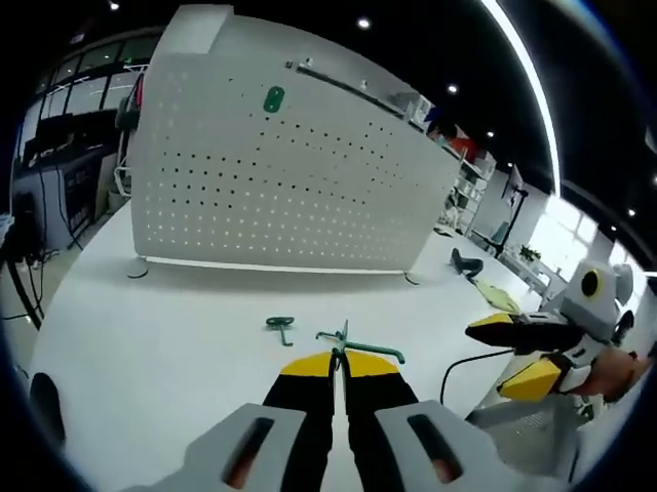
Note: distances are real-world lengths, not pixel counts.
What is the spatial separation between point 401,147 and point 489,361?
530mm

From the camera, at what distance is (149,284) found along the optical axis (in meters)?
0.266

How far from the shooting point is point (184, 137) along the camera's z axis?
238mm

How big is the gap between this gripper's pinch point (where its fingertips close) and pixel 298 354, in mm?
191

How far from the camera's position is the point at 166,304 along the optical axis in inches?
10.03

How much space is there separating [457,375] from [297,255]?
408 mm

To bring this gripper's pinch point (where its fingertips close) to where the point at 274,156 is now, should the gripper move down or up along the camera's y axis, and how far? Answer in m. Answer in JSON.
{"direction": "up", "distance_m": 0.205}

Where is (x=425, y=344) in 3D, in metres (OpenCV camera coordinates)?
(0.182, 0.187, 0.377)

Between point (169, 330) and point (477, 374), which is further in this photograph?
point (477, 374)

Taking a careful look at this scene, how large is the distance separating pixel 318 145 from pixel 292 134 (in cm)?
5.1

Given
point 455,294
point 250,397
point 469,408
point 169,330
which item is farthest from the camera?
point 455,294

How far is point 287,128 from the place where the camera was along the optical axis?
0.992 ft

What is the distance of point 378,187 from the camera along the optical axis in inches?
17.06

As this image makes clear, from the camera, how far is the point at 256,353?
0.258 m

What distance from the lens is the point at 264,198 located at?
0.353 metres

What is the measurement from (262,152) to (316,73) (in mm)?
2113

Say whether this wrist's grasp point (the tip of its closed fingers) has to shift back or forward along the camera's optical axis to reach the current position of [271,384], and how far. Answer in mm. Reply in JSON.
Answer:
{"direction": "forward", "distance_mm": 100}

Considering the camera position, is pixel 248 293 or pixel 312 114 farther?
pixel 248 293

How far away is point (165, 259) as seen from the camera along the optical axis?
1.084ft

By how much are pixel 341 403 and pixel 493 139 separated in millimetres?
5341

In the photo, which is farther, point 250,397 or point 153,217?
point 153,217

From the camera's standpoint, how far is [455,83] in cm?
226.2

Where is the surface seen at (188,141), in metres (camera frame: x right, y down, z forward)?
(-0.223, -0.167, 0.245)

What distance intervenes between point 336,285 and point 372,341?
159 mm

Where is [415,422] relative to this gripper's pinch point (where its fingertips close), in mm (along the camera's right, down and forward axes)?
(27, 2, -77)

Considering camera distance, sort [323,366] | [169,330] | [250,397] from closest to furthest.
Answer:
[323,366]
[250,397]
[169,330]

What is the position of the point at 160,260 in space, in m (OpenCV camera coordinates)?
(-0.337, 0.019, 0.323)
